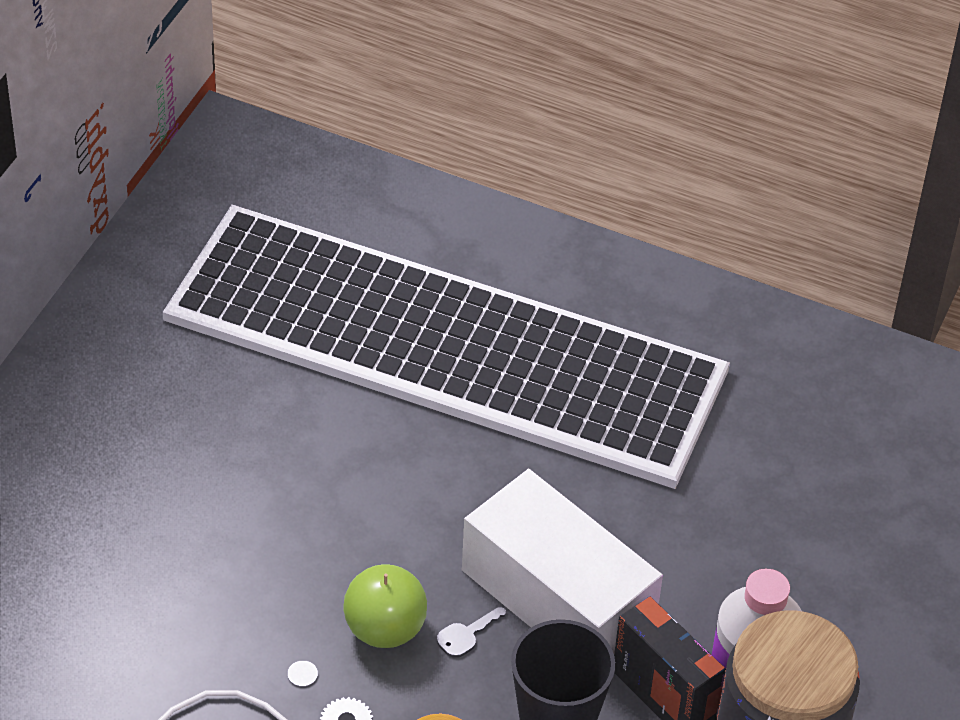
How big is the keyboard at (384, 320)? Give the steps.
Physical size ≈ 43.5 cm
Opposite edges: (196, 259), (703, 426)
Size in the image = √((703 − 196)² + (426 − 259)²) = 534 px
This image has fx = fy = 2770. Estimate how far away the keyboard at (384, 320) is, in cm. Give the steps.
Distance from the camera = focal length × physical size ÷ size in the image = 2770 × 43.5 ÷ 534 = 225.6 cm
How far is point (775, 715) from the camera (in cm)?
182.4
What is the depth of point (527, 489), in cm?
203.8
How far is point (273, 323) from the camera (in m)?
2.199
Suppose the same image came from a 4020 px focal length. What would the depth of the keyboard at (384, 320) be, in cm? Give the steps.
Distance from the camera = focal length × physical size ÷ size in the image = 4020 × 43.5 ÷ 534 = 327.5 cm
